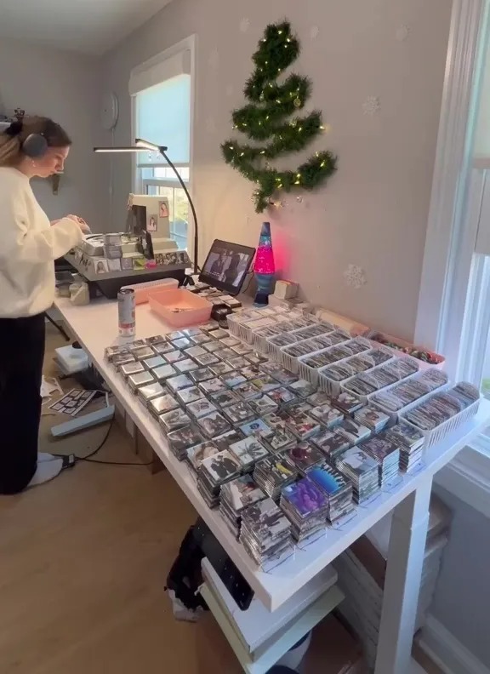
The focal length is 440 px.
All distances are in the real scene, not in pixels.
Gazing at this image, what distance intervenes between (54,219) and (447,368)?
3.41 metres

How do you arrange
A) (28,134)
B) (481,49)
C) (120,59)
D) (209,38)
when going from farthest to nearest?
1. (120,59)
2. (209,38)
3. (28,134)
4. (481,49)

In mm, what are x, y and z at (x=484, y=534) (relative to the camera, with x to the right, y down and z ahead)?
(637, 526, 1175)

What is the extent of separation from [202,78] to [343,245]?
124 cm

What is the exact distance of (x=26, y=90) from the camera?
3324mm

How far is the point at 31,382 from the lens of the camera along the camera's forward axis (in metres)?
1.69

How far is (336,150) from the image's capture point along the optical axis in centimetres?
147

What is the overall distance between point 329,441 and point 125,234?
1.53m

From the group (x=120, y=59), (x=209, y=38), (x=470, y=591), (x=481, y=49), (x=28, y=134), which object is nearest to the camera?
(x=481, y=49)

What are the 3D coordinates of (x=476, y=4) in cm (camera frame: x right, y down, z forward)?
(53, -77, 102)

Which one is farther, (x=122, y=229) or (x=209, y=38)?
(x=122, y=229)

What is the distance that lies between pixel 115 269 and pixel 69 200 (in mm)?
2334

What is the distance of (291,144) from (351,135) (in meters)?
0.26

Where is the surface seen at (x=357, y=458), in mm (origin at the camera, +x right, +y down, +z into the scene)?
(205, 220, 802)

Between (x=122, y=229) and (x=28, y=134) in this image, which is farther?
(x=122, y=229)

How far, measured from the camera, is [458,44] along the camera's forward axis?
1063 mm

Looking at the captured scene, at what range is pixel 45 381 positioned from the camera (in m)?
2.71

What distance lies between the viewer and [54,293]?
1.72 m

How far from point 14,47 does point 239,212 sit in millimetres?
2528

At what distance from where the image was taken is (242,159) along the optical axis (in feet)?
6.04

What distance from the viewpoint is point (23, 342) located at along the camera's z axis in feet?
5.20

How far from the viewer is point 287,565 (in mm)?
666

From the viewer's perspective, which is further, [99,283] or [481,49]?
[99,283]
